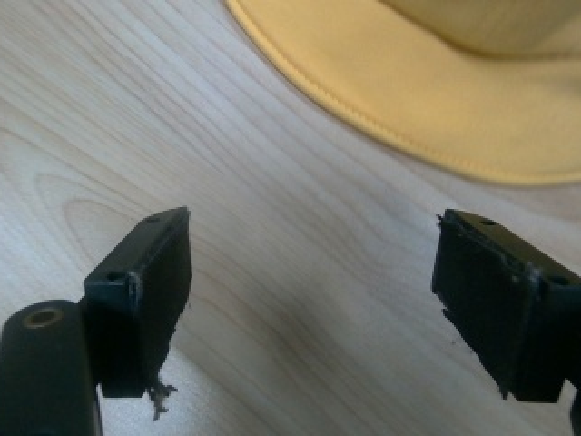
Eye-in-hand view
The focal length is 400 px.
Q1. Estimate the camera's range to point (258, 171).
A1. about 14.8 cm

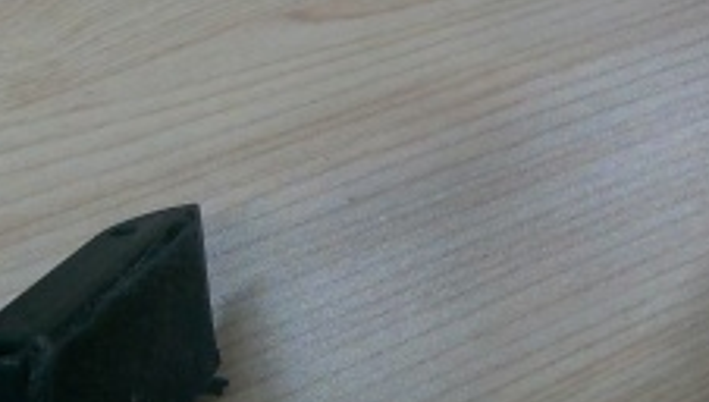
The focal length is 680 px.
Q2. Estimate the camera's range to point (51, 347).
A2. about 6.7 cm

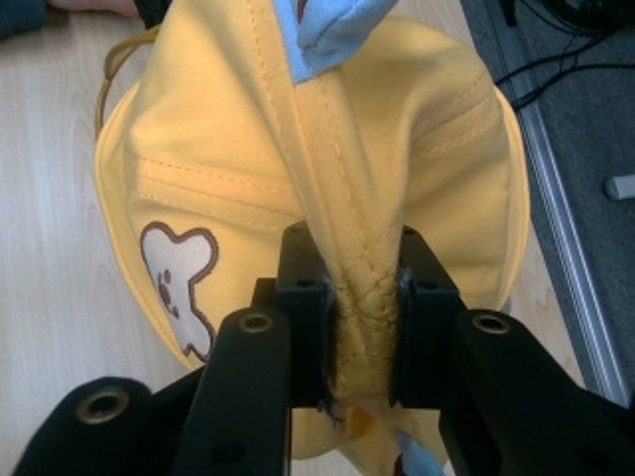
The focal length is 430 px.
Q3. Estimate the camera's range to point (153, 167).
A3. about 12.8 cm

